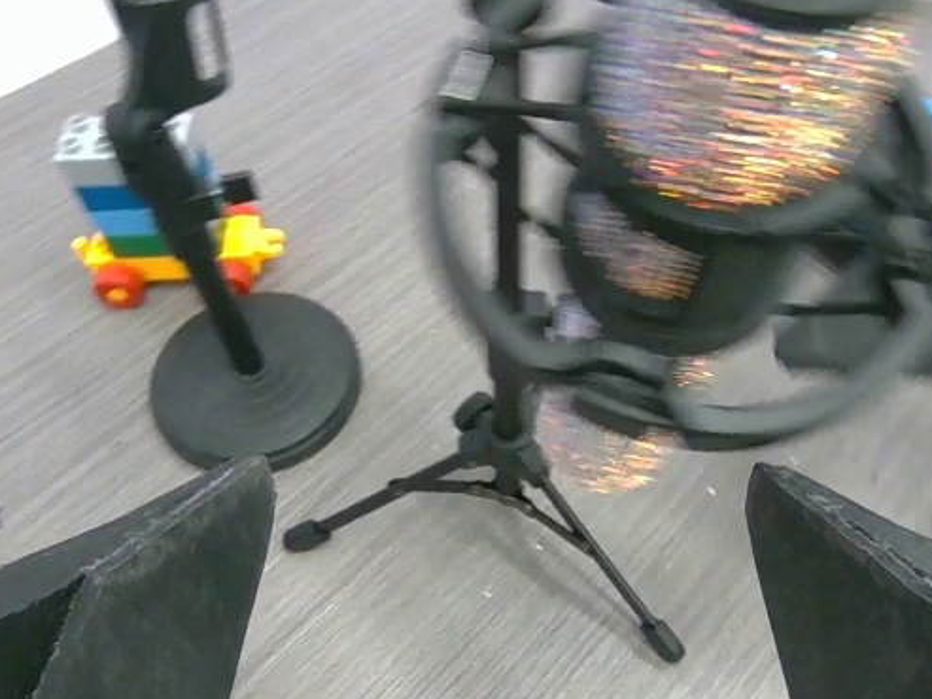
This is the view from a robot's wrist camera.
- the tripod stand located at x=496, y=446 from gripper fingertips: 8.4 inches
